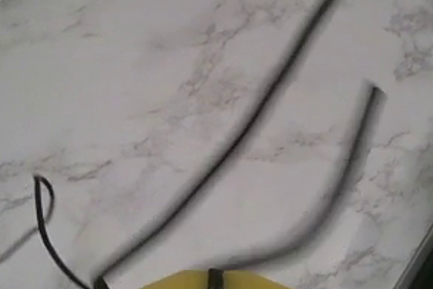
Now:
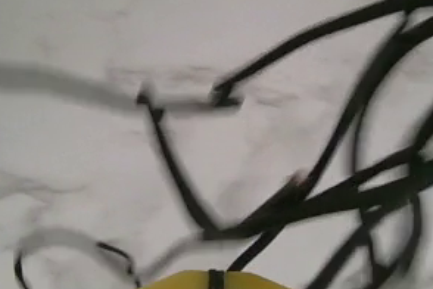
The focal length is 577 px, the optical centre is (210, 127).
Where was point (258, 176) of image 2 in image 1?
[91, 253]
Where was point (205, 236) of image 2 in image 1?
out of view
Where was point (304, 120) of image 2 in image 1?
[124, 182]
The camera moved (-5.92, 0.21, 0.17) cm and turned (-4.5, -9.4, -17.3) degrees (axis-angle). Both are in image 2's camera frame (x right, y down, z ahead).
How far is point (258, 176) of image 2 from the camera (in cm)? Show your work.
In image 1: (91, 253)
Lens distortion: small
Without the rotation = (91, 253) rotated by (4.5, 9.4, 17.3) degrees = (163, 179)
Parallax in x = 163 - 258 = -95 px
Pixels from centre = 163 - 210 = -47 px
Depth = (focal length * move right - pixels from centre * move ahead) / parallax = (577 * (-5.92) - (-47) * 0.17) / (-95) = (-3415.84 - (-7.99)) / (-95) = -3407.85 / (-95) = 35.9 cm
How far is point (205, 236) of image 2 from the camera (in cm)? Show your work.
In image 1: out of view, so can't triangulate
Estimated depth: about 32.9 cm
